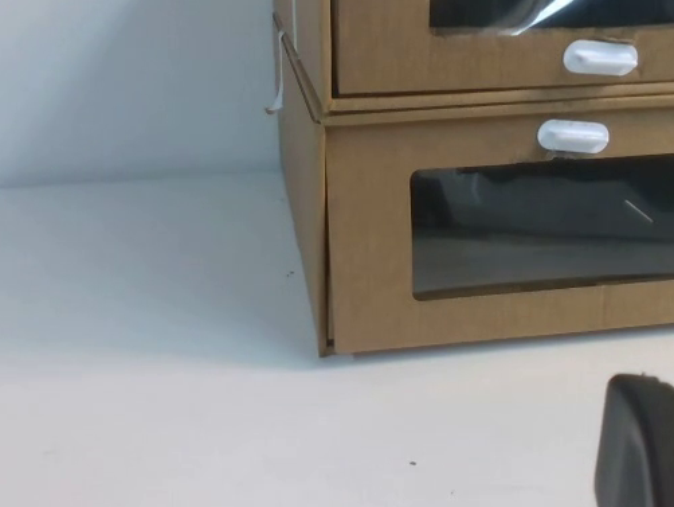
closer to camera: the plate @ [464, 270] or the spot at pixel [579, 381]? I can't answer that: there isn't a plate in the photo.
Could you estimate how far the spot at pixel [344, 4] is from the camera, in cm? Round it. Maybe 37cm.
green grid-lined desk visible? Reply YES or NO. NO
